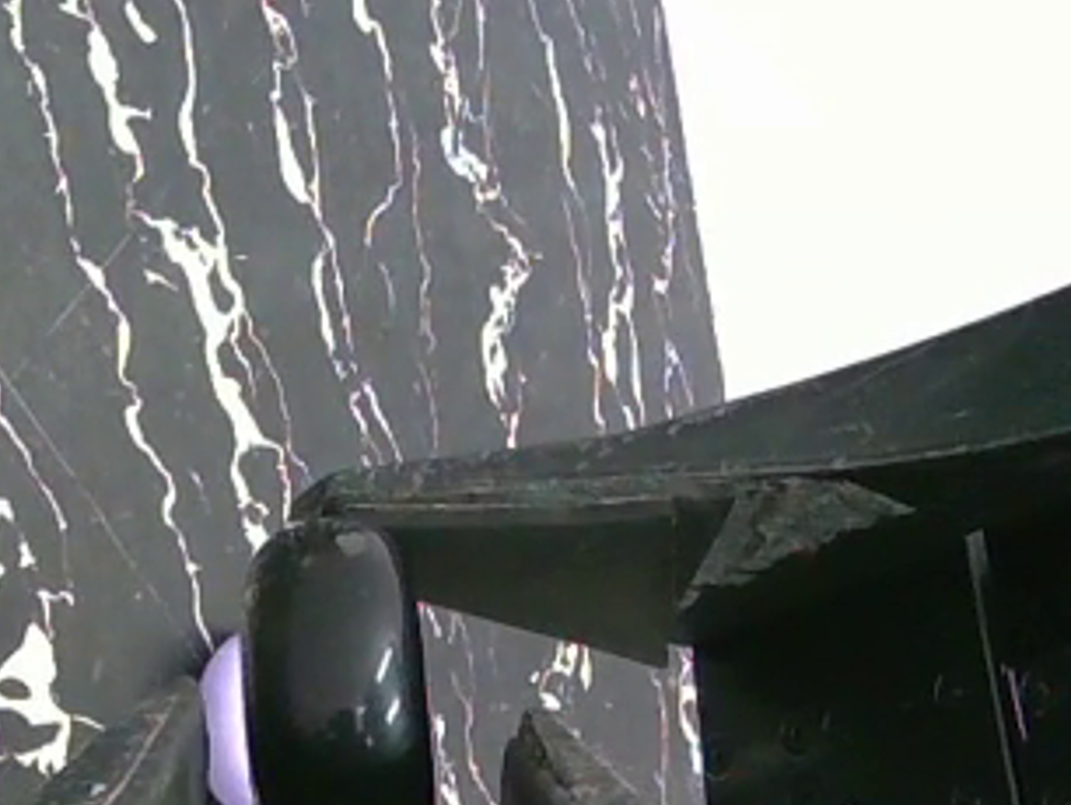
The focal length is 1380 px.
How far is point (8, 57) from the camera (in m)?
0.300
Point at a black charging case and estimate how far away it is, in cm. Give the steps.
Position in the image: (337, 691)
Opposite edges: (246, 738), (427, 723)
Apparent size = √((427 - 246)² + (738 - 723)²) = 182 px
Physical size ≈ 1.9 cm
Distance from the camera = focal length · physical size / apparent size = 1380 · 1.9 / 182 = 14.4 cm
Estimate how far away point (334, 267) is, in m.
0.405
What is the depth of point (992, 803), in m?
0.175
